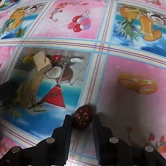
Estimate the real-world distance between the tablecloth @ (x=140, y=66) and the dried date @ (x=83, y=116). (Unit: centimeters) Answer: 9.7 centimeters
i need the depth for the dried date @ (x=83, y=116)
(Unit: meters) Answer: 0.112 meters
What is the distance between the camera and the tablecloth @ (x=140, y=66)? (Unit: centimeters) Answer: 14.0 centimeters
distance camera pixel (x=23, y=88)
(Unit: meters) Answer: 0.154 meters
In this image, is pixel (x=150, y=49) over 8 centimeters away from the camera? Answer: Yes
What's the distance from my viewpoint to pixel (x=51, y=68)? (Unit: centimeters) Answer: 15.7 centimeters
